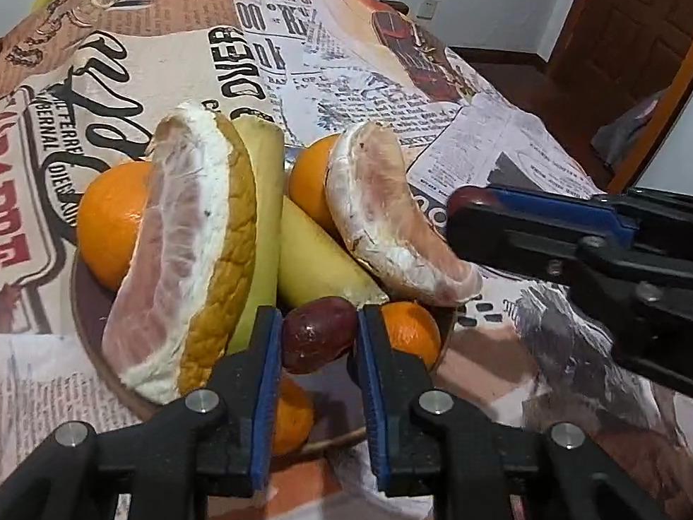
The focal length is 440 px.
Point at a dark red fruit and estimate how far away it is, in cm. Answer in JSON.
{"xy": [316, 333], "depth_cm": 11.2}
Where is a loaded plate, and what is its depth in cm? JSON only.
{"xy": [125, 393], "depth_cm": 14.9}
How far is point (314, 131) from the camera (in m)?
0.340
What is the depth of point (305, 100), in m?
0.380
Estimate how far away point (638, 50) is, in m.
1.494
